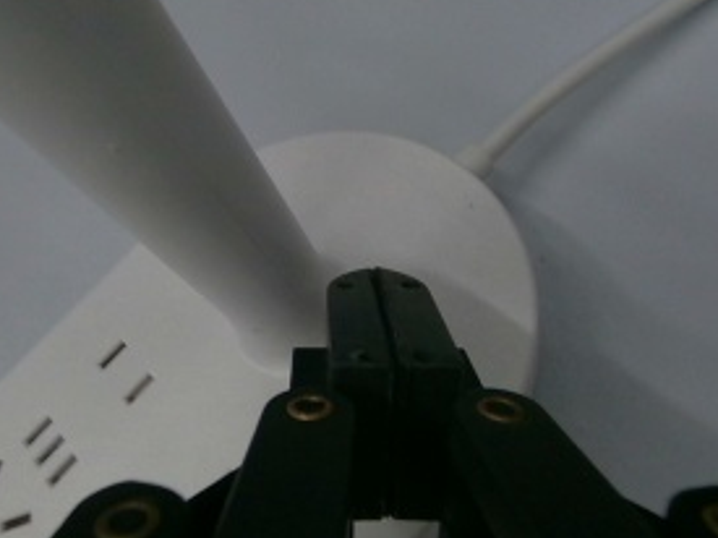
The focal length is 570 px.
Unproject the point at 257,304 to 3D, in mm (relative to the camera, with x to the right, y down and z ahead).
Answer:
(-18, 6, 100)

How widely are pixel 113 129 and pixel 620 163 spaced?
5.39 inches

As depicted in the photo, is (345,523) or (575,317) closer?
(345,523)

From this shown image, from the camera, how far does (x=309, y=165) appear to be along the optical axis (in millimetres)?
144

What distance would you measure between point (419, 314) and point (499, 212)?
0.050 metres

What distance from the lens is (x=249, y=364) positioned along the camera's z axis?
4.77 inches

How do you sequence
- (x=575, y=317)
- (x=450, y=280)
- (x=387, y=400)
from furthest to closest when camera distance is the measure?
(x=575, y=317), (x=450, y=280), (x=387, y=400)

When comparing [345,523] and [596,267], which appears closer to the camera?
[345,523]

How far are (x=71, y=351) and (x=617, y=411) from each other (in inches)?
5.06

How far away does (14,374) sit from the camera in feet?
0.447

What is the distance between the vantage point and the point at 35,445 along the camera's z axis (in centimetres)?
12.5

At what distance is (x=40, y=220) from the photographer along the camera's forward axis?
0.662ft

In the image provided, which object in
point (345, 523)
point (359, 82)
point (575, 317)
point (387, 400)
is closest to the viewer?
point (345, 523)

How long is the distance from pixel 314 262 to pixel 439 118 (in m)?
0.102

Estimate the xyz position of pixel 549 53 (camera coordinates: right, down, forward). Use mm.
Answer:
(58, -66, 179)

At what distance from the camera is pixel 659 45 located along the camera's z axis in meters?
0.170

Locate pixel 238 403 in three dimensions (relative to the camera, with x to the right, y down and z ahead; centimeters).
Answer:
(-2.5, 2.8, 11.8)

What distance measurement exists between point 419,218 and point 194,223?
0.209 feet

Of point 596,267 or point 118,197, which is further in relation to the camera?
point 596,267

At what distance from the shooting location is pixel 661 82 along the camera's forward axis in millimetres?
165

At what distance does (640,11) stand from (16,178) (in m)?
0.228

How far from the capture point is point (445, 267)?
0.122 m

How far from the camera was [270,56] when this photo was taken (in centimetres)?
21.1
